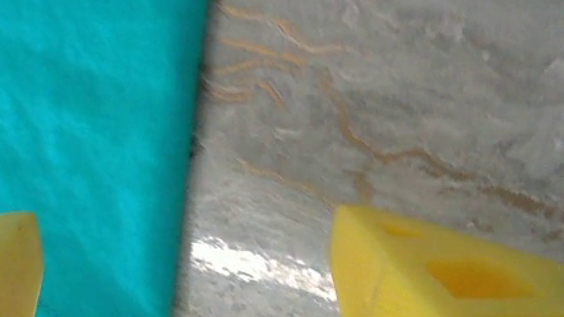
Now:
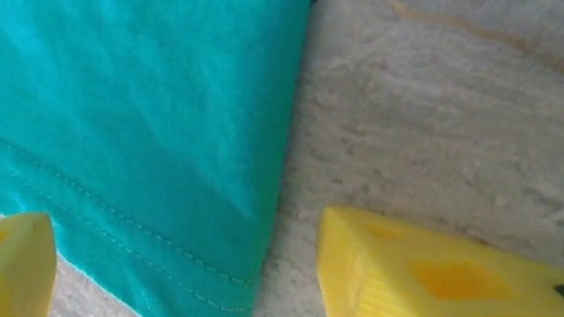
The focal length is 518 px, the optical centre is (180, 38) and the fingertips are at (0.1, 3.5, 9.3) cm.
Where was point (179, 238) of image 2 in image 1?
out of view
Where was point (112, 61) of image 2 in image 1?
[55, 195]
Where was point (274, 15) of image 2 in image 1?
[162, 168]
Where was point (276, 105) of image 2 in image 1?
[170, 228]
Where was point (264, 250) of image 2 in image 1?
out of view
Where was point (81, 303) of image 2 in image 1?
out of view
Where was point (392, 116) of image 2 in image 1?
[244, 236]
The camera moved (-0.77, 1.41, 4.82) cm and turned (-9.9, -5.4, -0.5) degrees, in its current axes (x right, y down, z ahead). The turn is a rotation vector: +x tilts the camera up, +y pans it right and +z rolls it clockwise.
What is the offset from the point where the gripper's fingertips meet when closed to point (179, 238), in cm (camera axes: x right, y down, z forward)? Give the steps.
Match in image 1: out of view, so can't triangulate
Estimated depth ≈ 11.3 cm
Right of the camera = (x − centre x) × depth ÷ focal length = (179 − 180) × 11.3 ÷ 518 = 0.0 cm
Down from the camera = (y − centre y) × depth ÷ focal length = (238 − 38) × 11.3 ÷ 518 = 4.4 cm
From the fingertips = (right, down, depth) − fingertips = (0.0, 4.4, 11.3) − (0.1, 3.5, 9.3) = (-0.1, 0.9, 2.0) cm
Between the fingers? maybe
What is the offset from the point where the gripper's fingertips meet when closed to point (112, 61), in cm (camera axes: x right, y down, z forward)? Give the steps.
Match in image 1: (55, 195)
Lens distortion: small
Corrected for the turn = (55, 195) rotated by (9.9, 5.4, 0.5) degrees = (108, 99)
Shift in y = 99 − 61 = 38 px
Pixels from centre = 99 − 38 = 61 px
Depth = (focal length × move down − pixels from centre × move ahead) ÷ shift = (518 × 1.41 − 61 × 4.82) ÷ 38 = (730.38 − 294.02) ÷ 38 = 436.36 ÷ 38 = 11.5 cm
Right of the camera = (x − centre x) × depth ÷ focal length = (112 − 180) × 11.5 ÷ 518 = -1.5 cm
Down from the camera = (y − centre y) × depth ÷ focal length = (61 − 38) × 11.5 ÷ 518 = 0.5 cm
From the fingertips = (right, down, depth) − fingertips = (-1.5, 0.5, 11.5) − (0.1, 3.5, 9.3) = (-1.6, -3.0, 2.2) cm
Between the fingers? no
